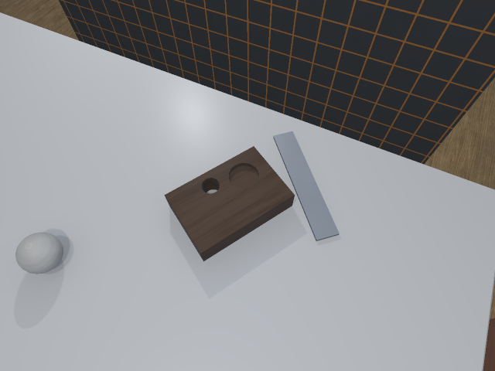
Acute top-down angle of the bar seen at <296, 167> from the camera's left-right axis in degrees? around 74°
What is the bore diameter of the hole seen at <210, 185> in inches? around 0.8 inches
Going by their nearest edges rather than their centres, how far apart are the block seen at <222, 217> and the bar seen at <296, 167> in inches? around 0.4 inches
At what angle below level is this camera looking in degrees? around 60°
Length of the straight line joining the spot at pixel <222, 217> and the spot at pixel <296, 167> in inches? around 4.8 inches
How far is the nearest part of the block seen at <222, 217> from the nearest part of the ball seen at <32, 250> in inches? around 4.7 inches
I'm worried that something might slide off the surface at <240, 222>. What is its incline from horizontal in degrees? around 1°
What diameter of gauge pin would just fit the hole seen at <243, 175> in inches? around 1.4 inches
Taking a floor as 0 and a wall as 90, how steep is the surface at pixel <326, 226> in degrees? around 0°
